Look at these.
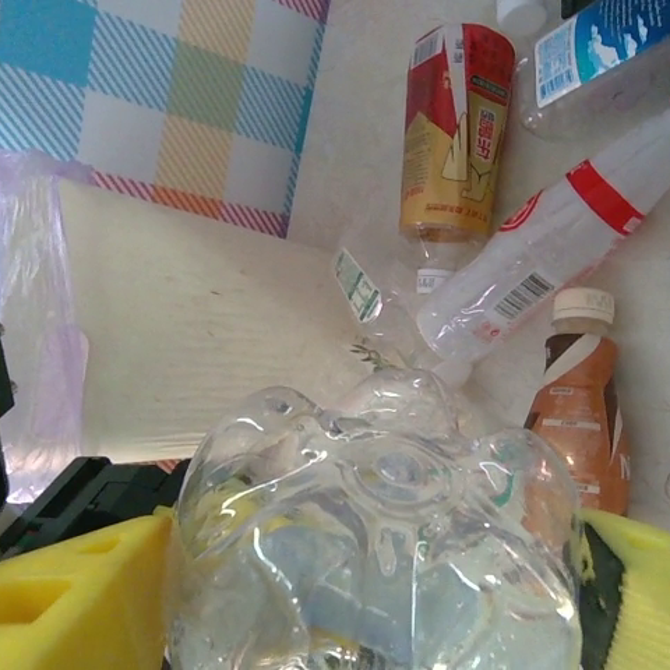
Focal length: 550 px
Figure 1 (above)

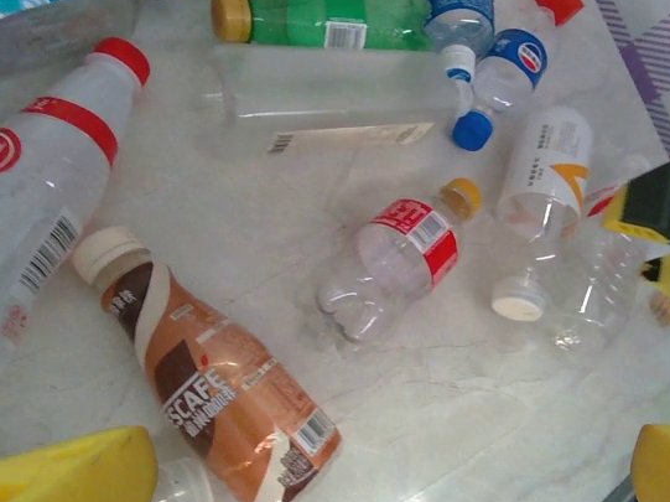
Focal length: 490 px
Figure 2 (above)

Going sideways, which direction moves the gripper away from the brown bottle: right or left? Right
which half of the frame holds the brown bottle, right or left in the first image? Right
